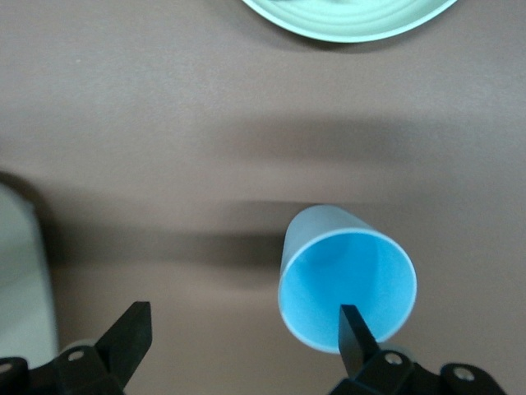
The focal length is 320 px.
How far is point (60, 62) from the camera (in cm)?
21.9
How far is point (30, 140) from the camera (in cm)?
23.2
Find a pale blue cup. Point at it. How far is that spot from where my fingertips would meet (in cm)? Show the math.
Where the fingertips would meet: pixel (245, 321), depth ≈ 16.4 cm
Pale blue cup: pixel (339, 262), depth ≈ 25.4 cm
Ahead = object depth - fingertip depth = 25.4 - 16.4 = 9.0 cm
Right of the fingertips ≈ 6.9 cm
Down from the fingertips ≈ -1.3 cm
Total distance = √(ahead² + right² + down²) = √(9.0² + 6.9² + (-1.3)²) = 11.4 cm
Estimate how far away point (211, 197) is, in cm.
24.6
